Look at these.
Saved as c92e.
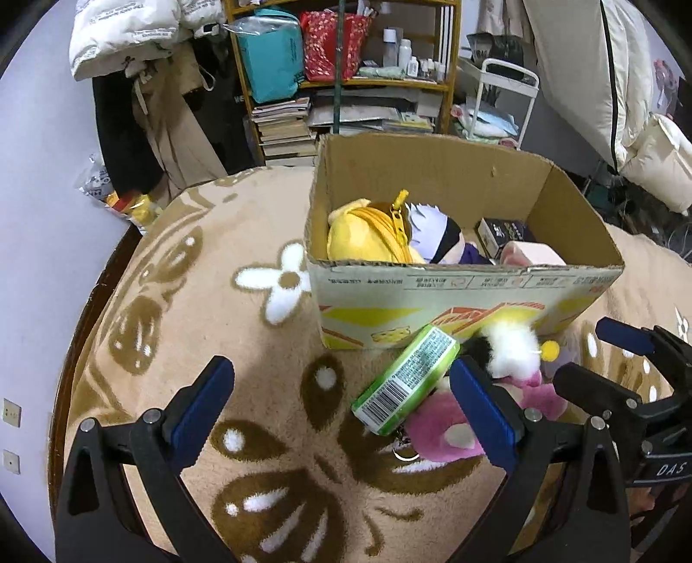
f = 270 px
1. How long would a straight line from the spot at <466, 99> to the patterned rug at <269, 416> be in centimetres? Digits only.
99.7
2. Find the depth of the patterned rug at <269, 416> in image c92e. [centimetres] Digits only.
18.1
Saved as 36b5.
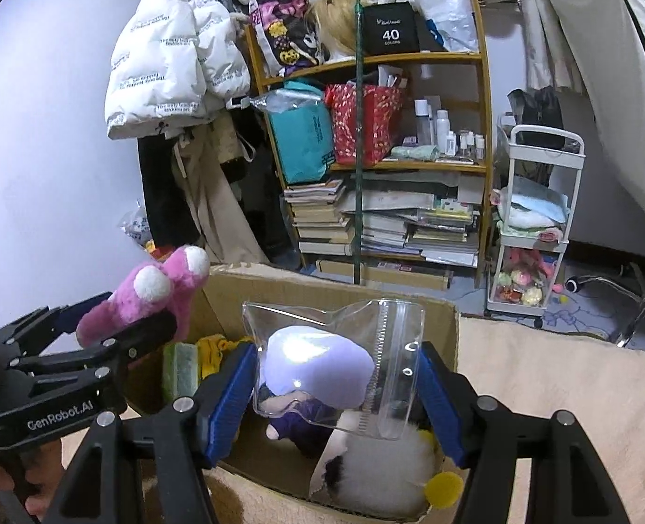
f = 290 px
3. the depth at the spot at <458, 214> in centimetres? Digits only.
81.9
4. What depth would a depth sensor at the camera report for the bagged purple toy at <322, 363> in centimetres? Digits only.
10.0
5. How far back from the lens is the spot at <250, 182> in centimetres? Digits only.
108.4
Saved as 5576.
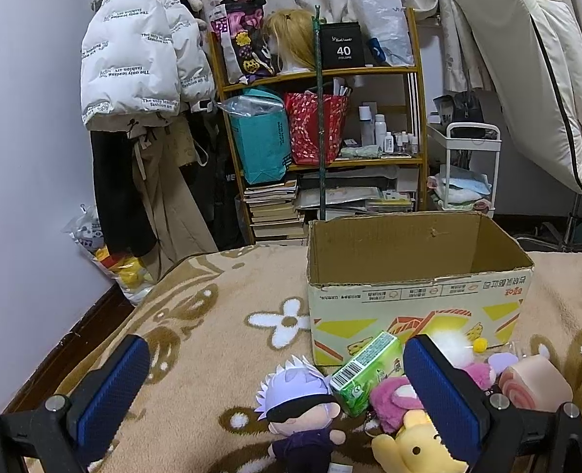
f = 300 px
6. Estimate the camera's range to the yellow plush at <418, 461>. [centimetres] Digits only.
16.4
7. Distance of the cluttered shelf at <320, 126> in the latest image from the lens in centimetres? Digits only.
91.6
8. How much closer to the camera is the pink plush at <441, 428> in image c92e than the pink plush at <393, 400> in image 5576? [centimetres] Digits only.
7.8
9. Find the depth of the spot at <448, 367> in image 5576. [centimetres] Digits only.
8.0
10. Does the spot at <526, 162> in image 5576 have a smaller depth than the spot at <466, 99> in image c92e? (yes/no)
no
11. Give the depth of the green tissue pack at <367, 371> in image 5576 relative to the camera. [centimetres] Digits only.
24.1
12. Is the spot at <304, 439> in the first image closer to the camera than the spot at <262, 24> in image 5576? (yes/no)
yes
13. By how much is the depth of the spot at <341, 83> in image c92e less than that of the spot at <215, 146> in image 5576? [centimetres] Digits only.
50.9
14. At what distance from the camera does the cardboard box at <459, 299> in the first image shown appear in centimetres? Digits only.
14.2
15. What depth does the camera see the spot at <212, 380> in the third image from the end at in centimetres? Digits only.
8.5
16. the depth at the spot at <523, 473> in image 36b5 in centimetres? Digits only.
14.1
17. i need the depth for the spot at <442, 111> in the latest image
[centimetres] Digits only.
87.8
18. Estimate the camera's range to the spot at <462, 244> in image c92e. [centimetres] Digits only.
21.8
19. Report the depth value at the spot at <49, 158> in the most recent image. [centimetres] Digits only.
82.0
